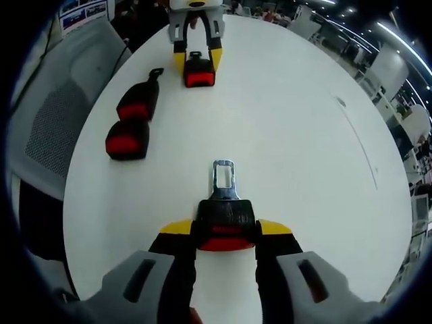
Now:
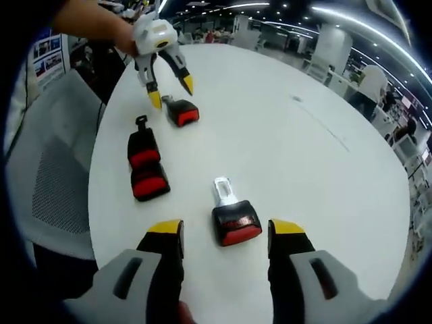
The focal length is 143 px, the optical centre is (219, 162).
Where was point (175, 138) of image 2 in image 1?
[179, 98]
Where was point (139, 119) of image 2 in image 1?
[154, 71]
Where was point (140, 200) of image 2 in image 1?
[113, 159]
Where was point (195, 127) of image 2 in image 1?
[205, 93]
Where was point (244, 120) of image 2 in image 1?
[271, 101]
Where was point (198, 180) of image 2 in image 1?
[182, 154]
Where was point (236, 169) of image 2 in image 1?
[234, 156]
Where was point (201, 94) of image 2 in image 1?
[232, 60]
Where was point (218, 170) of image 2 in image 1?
[211, 149]
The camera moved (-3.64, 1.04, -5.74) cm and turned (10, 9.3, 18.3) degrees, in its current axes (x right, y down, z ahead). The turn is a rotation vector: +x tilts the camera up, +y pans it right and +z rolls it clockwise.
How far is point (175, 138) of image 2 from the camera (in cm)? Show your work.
In image 1: (179, 98)
Lens distortion: too large to triangulate
Estimated depth ~ 27.1 cm
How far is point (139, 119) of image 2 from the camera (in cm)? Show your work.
In image 1: (154, 71)
Lens distortion: too large to triangulate
Estimated depth ~ 27.7 cm
